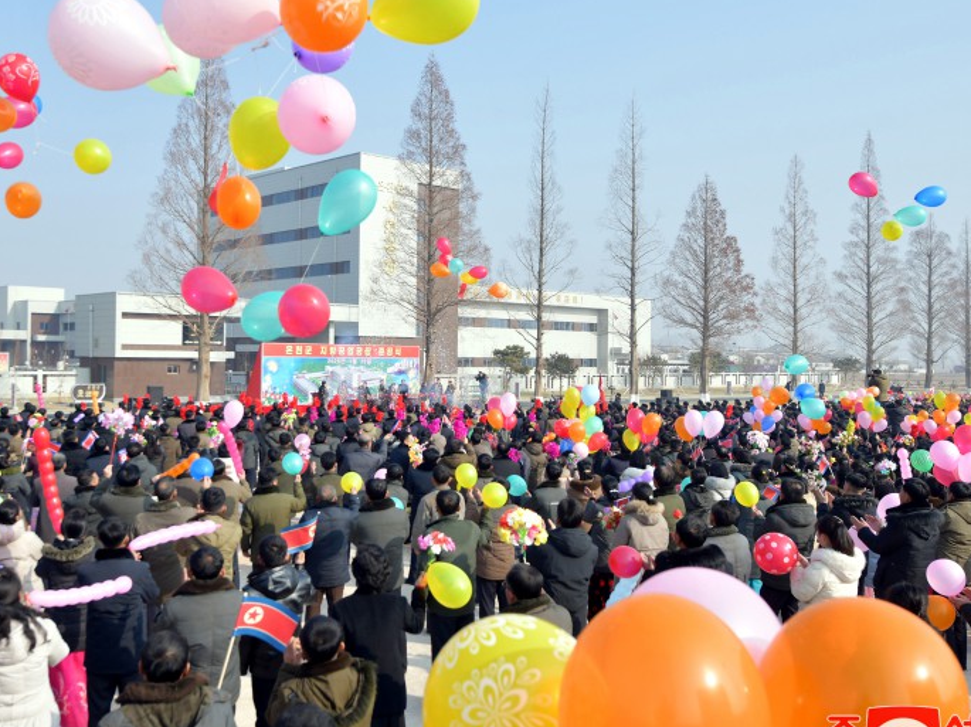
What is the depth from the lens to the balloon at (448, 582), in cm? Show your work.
Opposite edges: (426, 585), (472, 585)
Physical span parallel to the image plane ≈ 23.5 cm
Span in pixels = 472 − 426 = 46 px
Focal length ≈ 810 px
Depth = focal length × physical span ÷ span in pixels = 810 × 23.5 ÷ 46 = 413.8 cm
